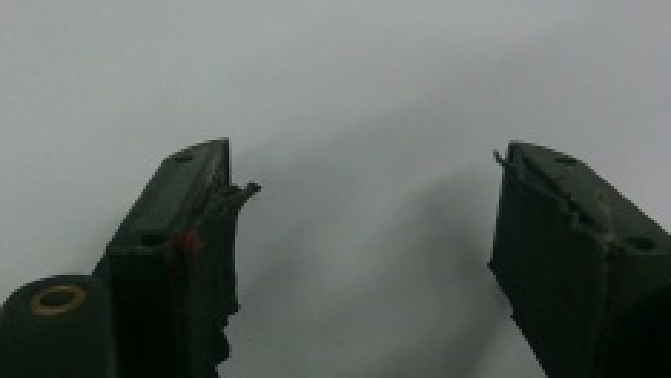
Of the spot at (348, 264) and the spot at (560, 345), which sits deeper in the scene?
spot at (348, 264)
Of the spot at (288, 339) and the spot at (609, 4), which sits deeper in the scene?
spot at (609, 4)
What's the camera's distance to the spot at (35, 44) in cm?
14.4
What's the distance from my viewpoint to the spot at (457, 124) in cm?
12.5
